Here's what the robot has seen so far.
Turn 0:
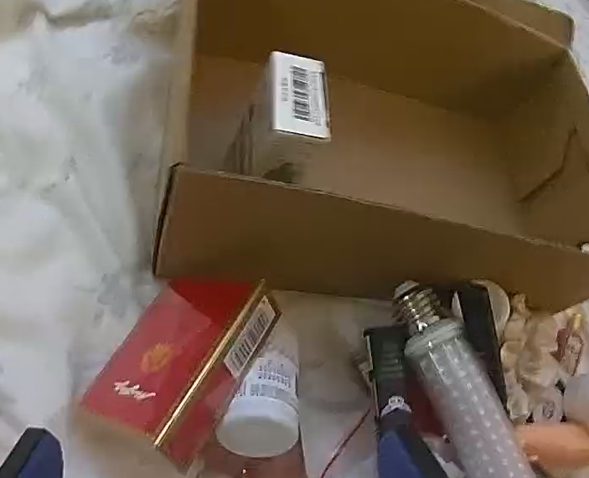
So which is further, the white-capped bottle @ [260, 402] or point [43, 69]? point [43, 69]
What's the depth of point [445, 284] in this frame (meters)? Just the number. 0.259
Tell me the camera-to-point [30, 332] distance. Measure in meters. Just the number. 0.201
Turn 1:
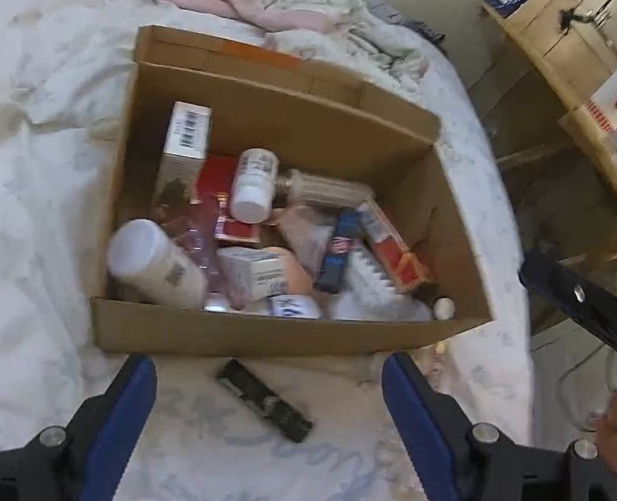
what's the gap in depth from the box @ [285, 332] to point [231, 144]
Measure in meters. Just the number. 0.093
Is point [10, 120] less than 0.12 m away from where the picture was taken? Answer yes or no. no
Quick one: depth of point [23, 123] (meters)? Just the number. 0.249
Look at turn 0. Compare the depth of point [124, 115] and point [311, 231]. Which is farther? point [124, 115]
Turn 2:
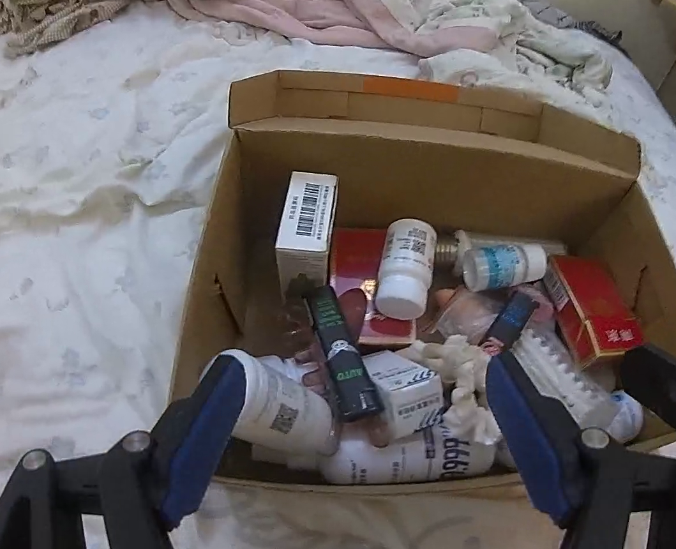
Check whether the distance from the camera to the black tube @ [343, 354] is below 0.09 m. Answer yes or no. no
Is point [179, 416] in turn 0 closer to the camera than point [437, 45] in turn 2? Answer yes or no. yes
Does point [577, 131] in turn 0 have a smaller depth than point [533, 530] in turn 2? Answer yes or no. no
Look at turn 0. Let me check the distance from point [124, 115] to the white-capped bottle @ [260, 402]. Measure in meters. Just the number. 0.177
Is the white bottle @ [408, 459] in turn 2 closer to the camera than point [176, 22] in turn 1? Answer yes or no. yes
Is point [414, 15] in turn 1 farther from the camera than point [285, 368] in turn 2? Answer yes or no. yes
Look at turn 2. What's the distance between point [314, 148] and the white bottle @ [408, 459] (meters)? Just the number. 0.175
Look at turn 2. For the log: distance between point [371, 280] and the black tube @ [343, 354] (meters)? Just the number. 0.069
